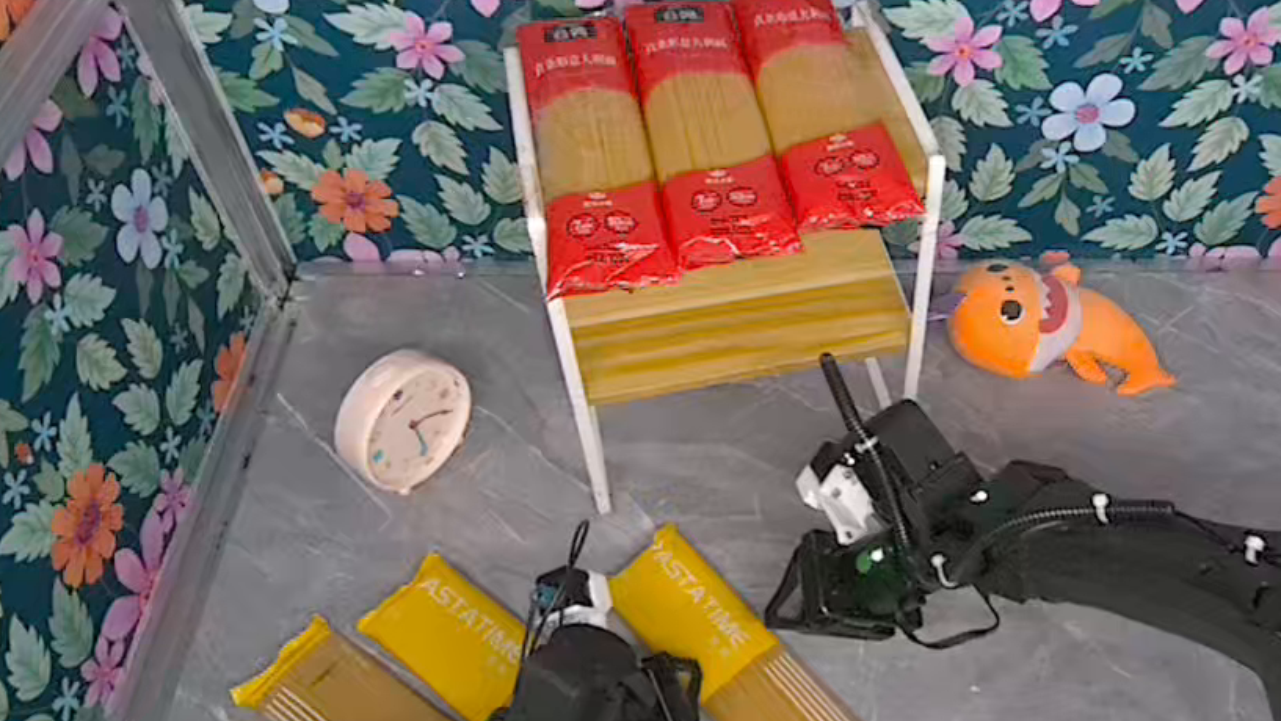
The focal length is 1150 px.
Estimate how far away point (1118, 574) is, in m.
0.613
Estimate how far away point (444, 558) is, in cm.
100.9
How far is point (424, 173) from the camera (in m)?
1.173
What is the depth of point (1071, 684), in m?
0.939
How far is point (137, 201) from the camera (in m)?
1.034
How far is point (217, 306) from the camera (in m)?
1.182
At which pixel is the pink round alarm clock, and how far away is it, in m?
(406, 416), 1.011 m
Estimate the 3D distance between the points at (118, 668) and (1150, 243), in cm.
109.1
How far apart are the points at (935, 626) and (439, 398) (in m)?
0.486
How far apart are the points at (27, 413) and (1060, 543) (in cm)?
77.8
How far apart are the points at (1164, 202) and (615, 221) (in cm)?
69.1
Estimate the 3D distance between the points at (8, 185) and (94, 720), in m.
0.447
